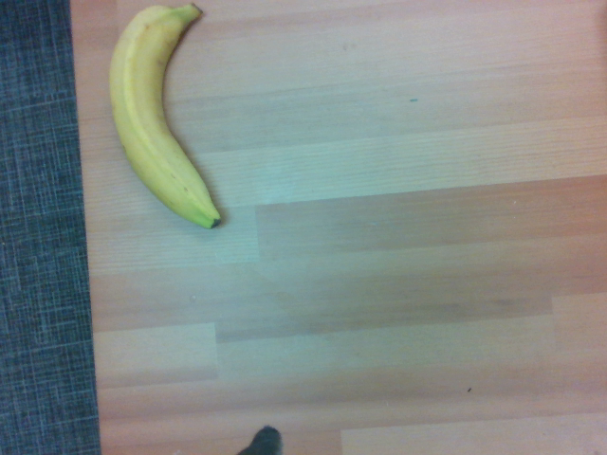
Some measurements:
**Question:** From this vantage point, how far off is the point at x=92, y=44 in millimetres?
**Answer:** 452 millimeters

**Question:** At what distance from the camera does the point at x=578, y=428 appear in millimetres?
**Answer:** 422 millimeters

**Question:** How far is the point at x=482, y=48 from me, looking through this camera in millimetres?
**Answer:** 439 millimeters

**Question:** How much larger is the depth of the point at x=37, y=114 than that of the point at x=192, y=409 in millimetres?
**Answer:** 509 millimeters

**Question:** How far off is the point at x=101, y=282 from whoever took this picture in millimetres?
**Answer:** 445 millimeters

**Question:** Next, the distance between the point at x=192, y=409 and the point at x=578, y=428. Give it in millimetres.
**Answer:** 284 millimeters

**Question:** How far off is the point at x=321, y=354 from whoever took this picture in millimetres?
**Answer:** 434 millimeters

